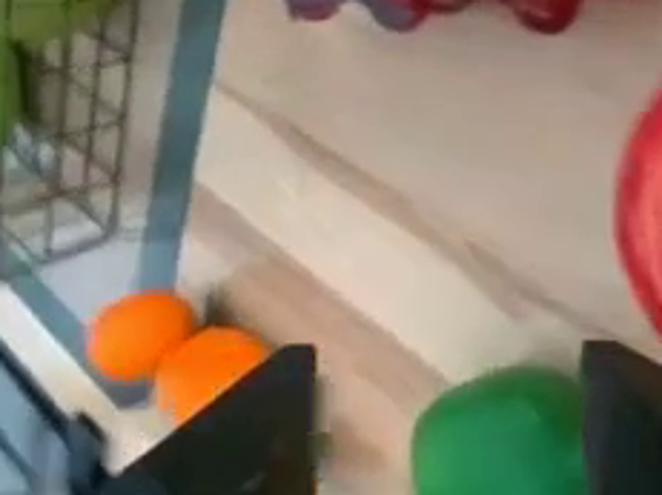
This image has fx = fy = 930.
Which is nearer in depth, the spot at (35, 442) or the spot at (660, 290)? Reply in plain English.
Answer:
The spot at (660, 290) is closest.
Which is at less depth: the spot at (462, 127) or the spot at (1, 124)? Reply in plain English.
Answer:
The spot at (462, 127) is closer to the camera.
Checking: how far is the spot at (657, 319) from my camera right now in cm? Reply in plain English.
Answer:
Close to 17.3cm.
